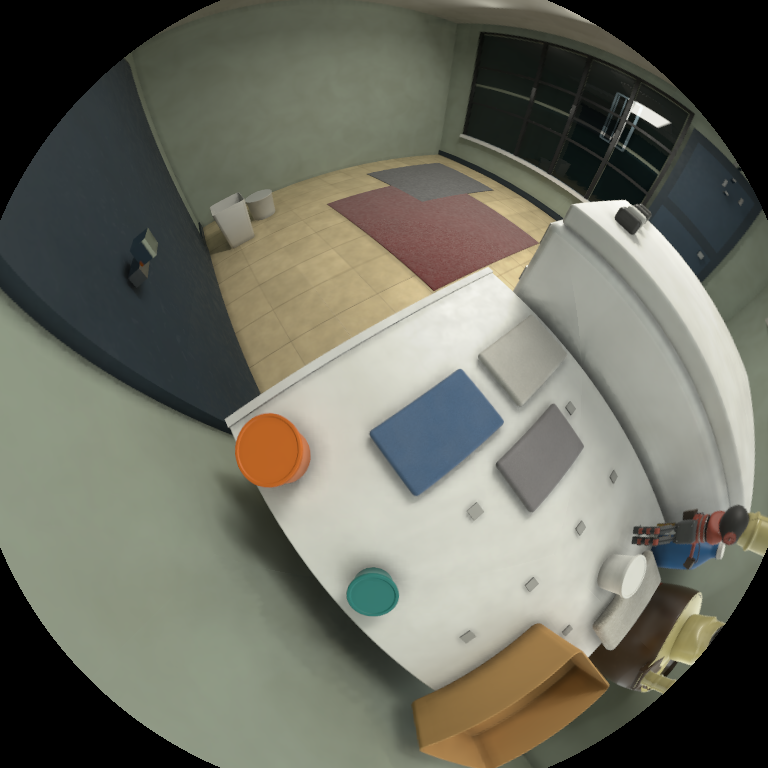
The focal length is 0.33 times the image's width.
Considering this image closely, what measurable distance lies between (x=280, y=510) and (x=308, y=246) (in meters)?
2.078

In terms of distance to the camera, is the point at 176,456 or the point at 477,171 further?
the point at 477,171

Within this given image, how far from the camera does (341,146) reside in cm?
227.5

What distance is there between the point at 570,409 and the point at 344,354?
513 mm

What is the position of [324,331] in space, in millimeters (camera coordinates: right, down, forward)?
(-371, -328, 1518)

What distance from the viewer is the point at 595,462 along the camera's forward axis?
1.354 feet

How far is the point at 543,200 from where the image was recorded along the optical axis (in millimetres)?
2308

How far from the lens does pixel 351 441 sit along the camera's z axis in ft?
1.420

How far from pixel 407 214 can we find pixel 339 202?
2.469 feet

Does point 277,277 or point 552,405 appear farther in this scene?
point 277,277

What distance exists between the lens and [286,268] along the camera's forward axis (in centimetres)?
174.7

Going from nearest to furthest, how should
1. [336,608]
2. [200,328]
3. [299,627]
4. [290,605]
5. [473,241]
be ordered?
1. [299,627]
2. [290,605]
3. [336,608]
4. [200,328]
5. [473,241]

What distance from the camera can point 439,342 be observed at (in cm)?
51.3

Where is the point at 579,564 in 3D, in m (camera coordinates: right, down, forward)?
(0.424, 0.392, 0.325)

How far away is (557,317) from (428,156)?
4.406m

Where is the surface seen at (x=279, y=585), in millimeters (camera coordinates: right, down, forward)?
(-235, 453, 404)

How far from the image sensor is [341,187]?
2333mm

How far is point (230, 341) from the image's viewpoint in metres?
1.243

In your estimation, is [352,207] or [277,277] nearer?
[277,277]

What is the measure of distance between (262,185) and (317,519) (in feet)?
11.716

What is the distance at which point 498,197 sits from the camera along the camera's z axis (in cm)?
241.5

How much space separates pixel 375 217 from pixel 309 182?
4.730 ft

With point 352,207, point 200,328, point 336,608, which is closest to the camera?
point 336,608
